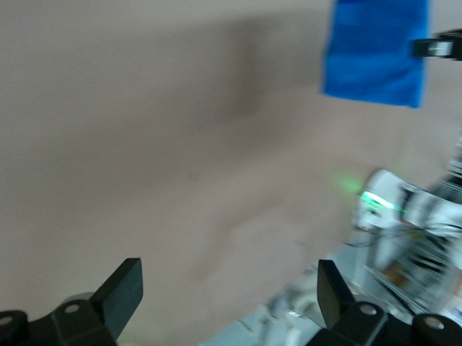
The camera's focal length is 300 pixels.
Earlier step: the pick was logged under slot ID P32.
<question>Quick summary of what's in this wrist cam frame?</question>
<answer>Two black gripper fingers sit at the bottom edge in front of a blurry beige surface, with a blue cloth-like piece held by a dark clamp at top right and some white hardware with a green light at right.</answer>
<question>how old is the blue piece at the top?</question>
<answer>Can't tell its age from a photo.</answer>
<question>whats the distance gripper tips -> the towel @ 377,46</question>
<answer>About 16.0 inches from the towel @ 377,46.</answer>
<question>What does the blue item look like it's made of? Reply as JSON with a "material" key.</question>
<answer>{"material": "fabric"}</answer>
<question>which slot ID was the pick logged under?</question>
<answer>Slot P32</answer>
